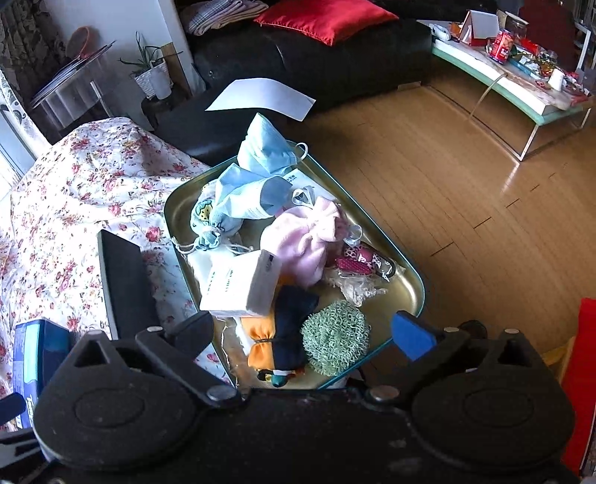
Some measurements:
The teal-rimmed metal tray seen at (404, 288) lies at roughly 25.9 cm from the camera.
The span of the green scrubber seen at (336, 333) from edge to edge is 5.4 cm.
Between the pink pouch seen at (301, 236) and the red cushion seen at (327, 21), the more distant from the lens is the red cushion.
